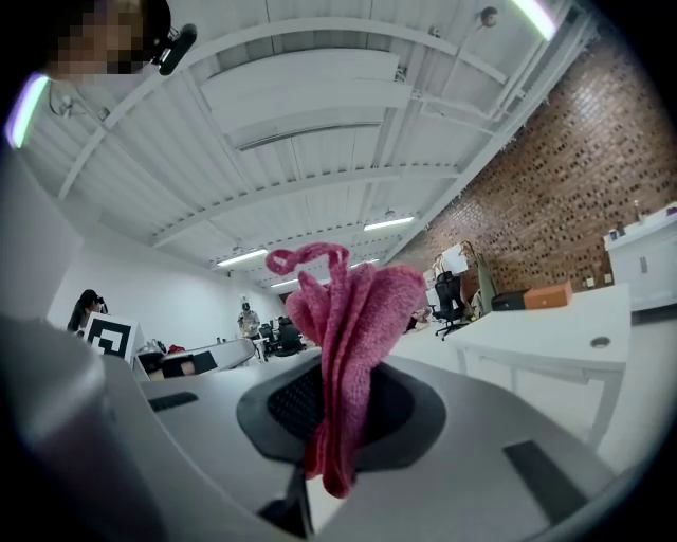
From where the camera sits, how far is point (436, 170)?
2.280 meters

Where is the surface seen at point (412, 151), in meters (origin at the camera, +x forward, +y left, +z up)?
(1.962, -1.049, 1.789)

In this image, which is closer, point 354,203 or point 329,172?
point 329,172

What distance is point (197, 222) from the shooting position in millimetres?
1913

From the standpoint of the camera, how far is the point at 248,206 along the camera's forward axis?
2.055m

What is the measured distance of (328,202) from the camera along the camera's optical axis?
2813 mm

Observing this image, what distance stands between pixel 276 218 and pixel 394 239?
4129 millimetres

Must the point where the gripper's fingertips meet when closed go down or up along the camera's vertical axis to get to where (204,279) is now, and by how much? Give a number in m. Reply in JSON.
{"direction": "down", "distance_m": 0.186}

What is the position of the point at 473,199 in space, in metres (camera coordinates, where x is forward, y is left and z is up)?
(2.219, -2.329, 1.261)

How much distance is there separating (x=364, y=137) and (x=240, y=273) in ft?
17.563

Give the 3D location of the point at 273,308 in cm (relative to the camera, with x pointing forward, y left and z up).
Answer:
(650.4, 300.3, -166.5)

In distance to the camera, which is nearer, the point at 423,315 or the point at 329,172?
the point at 329,172

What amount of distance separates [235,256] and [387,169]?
10.749ft

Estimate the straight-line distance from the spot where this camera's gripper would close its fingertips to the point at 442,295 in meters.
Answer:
2.927

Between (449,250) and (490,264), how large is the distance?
2.638ft

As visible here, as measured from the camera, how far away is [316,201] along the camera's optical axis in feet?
8.807

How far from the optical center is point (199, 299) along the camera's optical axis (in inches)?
113.36

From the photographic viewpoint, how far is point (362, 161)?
2.032 metres

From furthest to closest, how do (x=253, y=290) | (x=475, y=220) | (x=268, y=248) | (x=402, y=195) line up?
(x=253, y=290) > (x=268, y=248) > (x=402, y=195) > (x=475, y=220)

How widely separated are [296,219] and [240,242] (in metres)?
1.423

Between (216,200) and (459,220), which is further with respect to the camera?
(459,220)

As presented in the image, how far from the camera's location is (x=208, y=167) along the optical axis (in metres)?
1.364

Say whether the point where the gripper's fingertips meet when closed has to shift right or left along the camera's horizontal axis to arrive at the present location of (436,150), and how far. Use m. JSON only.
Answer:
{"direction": "right", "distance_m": 1.502}

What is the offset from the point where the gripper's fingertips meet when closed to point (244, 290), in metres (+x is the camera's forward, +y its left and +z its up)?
(4.863, 3.361, -0.646)

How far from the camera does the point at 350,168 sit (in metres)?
2.134

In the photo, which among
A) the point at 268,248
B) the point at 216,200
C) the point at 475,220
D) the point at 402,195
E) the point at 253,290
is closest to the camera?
the point at 216,200

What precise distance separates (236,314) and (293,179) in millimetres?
4154
